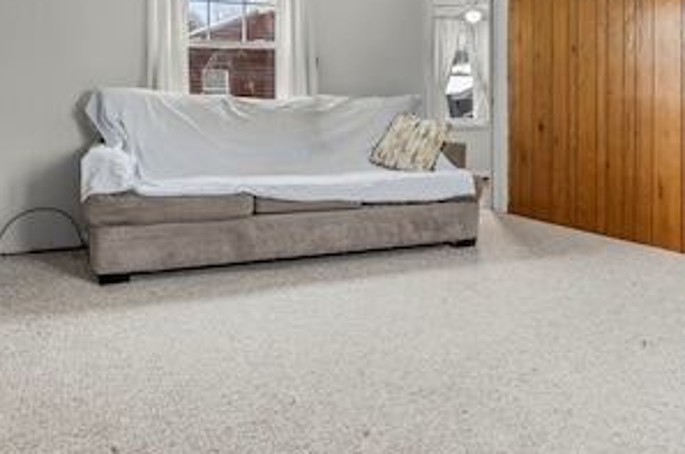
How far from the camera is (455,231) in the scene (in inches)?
182

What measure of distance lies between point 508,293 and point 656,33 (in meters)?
2.16

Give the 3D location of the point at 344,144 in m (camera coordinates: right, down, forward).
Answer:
(0.02, -0.60, 5.14)

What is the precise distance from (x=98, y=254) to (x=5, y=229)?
129 cm

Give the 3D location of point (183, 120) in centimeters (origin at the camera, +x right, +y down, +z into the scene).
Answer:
(-103, -71, 476)

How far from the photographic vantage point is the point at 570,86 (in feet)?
17.4

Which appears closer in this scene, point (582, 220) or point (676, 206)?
point (676, 206)

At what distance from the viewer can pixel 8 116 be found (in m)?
4.69

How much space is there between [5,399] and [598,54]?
423 centimetres

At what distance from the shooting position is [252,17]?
5.32 meters

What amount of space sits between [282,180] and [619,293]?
197cm

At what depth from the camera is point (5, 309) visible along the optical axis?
135 inches

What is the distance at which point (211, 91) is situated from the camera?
17.4ft

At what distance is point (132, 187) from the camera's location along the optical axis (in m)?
3.82

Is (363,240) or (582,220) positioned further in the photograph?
(582,220)

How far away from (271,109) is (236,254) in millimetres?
1292

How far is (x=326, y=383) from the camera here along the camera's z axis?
247 centimetres

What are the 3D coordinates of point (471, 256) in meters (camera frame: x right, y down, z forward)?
(0.79, 0.17, 4.42)

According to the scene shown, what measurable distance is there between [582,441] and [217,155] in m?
3.31

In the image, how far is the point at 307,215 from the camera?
4223 millimetres

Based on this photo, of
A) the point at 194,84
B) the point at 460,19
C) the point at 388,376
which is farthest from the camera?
the point at 460,19

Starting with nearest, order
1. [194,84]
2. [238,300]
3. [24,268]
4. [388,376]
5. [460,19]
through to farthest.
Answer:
[388,376], [238,300], [24,268], [194,84], [460,19]

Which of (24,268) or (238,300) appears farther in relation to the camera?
(24,268)
